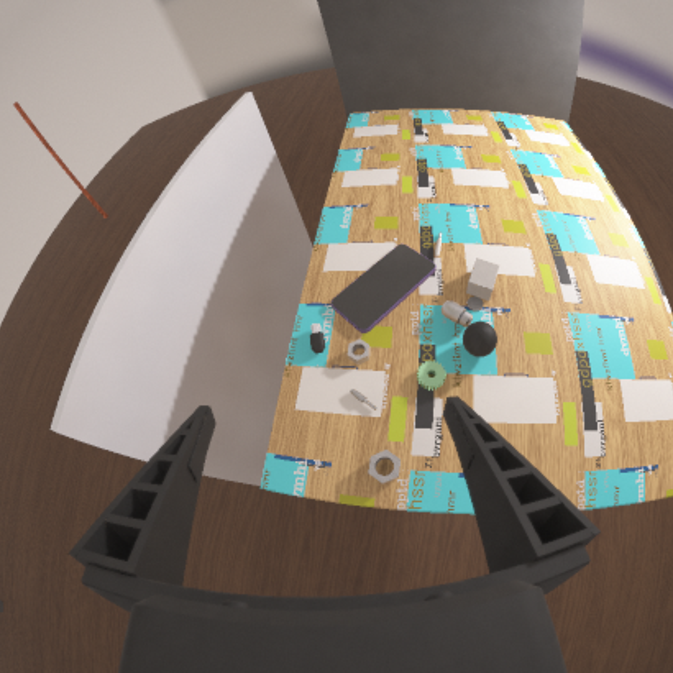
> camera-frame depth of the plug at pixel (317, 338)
about 42.1 cm
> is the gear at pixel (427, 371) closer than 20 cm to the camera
nope
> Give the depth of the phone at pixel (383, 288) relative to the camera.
about 44.5 cm
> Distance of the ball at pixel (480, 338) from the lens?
about 34.6 cm
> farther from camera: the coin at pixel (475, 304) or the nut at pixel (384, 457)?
the coin
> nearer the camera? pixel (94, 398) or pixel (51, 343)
pixel (94, 398)
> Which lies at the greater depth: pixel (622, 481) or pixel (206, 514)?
pixel (206, 514)
